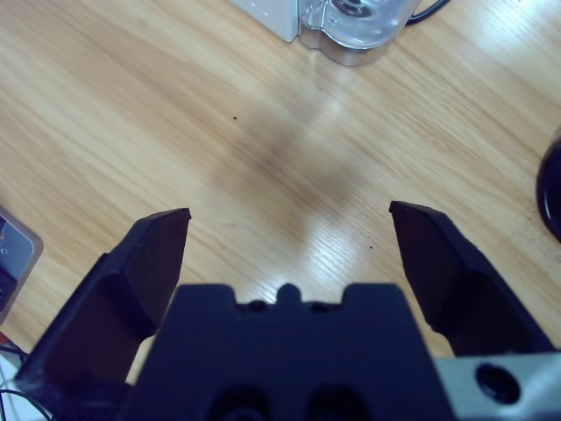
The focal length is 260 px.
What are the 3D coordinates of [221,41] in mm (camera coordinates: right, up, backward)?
(-56, 152, -218)

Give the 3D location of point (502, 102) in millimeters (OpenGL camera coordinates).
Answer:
(178, 100, -212)

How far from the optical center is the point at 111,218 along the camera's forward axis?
0.763ft

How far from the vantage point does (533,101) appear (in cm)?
21.1

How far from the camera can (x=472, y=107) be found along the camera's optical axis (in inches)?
8.40

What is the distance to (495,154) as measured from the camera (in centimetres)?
21.6

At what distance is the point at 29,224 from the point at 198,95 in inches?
7.80

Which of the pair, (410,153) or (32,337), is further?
(32,337)

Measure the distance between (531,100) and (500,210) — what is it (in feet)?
0.311

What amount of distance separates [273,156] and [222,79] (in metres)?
0.078

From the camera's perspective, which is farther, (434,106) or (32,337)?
(32,337)

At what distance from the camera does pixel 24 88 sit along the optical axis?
226 millimetres

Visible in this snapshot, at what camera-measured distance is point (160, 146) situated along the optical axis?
0.742ft

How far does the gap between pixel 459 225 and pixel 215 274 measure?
0.710ft

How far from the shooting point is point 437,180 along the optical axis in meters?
0.219

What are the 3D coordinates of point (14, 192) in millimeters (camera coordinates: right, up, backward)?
(-254, 28, -234)

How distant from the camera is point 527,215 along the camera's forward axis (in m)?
0.218

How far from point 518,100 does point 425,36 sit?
9.4 centimetres

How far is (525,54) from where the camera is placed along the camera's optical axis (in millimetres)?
208

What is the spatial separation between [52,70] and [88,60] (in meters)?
0.036
